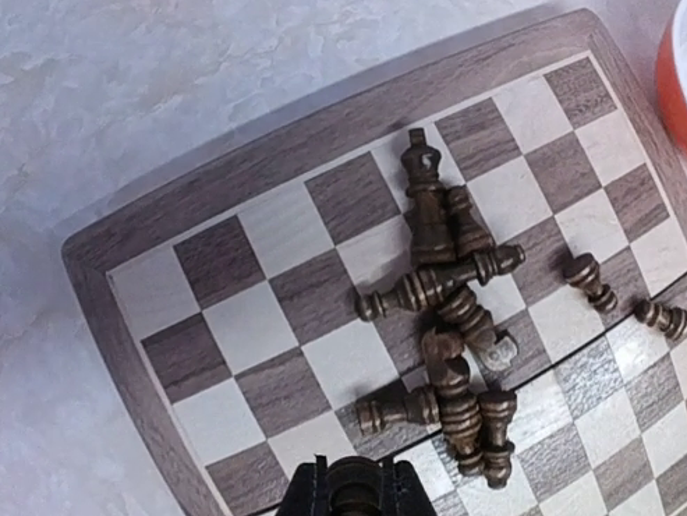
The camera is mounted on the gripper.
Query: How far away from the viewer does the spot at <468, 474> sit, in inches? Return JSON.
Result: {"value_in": 7.3}
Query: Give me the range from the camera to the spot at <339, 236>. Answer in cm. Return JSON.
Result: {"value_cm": 20.0}
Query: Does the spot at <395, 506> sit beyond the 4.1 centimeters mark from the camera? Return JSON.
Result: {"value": true}
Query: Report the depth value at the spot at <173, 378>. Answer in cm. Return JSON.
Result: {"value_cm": 19.5}
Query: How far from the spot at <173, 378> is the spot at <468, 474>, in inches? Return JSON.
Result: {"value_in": 5.1}
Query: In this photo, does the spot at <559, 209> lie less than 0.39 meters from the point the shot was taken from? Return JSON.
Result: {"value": true}
